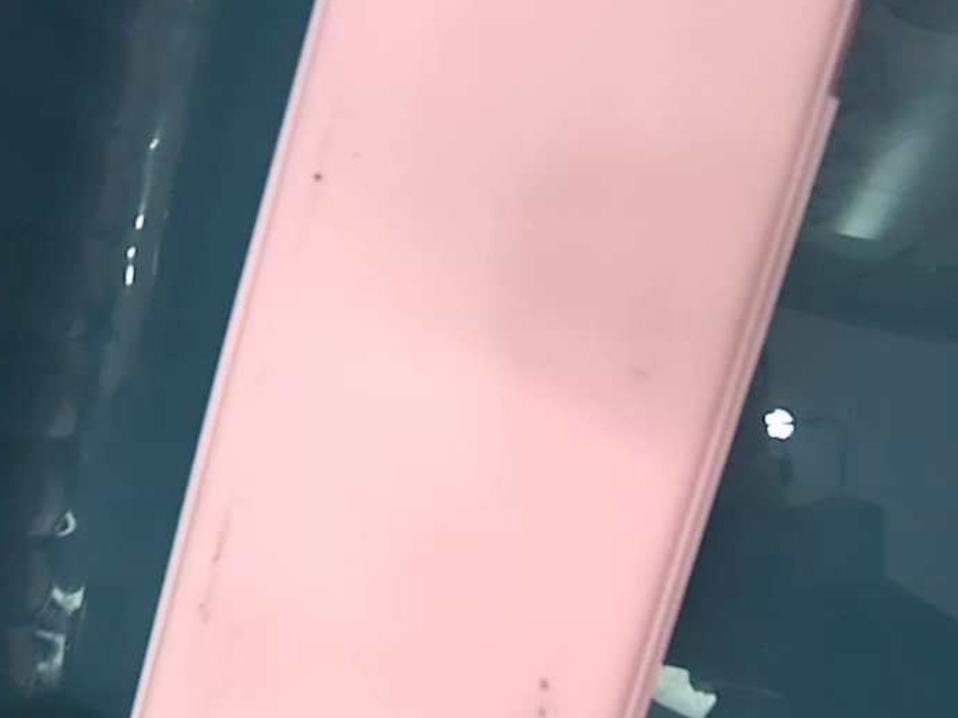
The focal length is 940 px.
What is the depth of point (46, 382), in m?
0.203
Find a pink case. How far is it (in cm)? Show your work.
Pixel: (557, 121)
Opposite edges: (220, 366), (710, 495)
Apparent size = √((710 - 220)² + (495 - 366)²) = 507 px
True size ≈ 8.5 cm
Depth = focal length × true size / apparent size = 940 × 8.5 / 507 = 15.8 cm
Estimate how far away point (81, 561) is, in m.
0.213
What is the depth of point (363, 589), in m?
0.155
